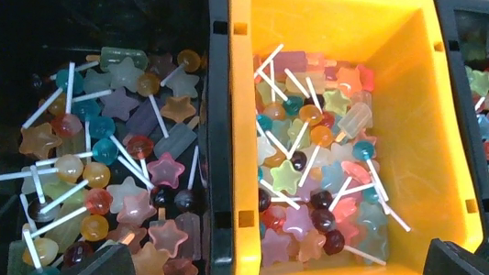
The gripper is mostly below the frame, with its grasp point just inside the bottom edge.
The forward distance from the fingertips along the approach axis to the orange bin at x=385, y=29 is 16.0 cm.
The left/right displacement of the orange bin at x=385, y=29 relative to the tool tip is 6.7 cm right.
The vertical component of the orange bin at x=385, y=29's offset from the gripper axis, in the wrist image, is 3.6 cm up.
